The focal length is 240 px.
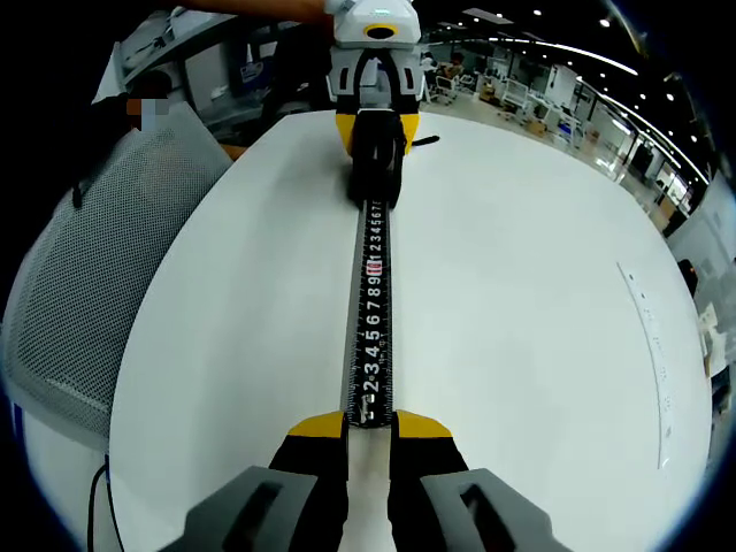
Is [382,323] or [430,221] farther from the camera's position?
[430,221]

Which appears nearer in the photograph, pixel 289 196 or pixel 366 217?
pixel 366 217

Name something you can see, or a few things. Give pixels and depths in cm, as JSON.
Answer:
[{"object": "blade", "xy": [373, 298], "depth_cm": 15.9}]

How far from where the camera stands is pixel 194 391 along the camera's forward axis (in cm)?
12.7

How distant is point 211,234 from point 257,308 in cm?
12.0

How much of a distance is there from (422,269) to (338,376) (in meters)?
0.10

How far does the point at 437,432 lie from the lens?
0.273 ft

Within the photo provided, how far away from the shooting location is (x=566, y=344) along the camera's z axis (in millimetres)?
153

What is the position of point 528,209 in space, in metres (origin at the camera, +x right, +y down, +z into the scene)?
(0.196, -0.105, 0.246)

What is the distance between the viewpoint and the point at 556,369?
14.2cm

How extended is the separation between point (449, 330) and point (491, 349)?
34 mm

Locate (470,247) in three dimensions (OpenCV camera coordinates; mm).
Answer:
(88, -41, 202)

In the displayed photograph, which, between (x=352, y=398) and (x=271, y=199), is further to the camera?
(x=271, y=199)

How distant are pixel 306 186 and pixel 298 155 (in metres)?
0.10

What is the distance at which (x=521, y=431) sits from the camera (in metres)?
0.12

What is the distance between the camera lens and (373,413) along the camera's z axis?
0.378 ft

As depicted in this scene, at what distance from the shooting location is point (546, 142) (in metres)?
2.54

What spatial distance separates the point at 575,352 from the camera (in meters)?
0.15
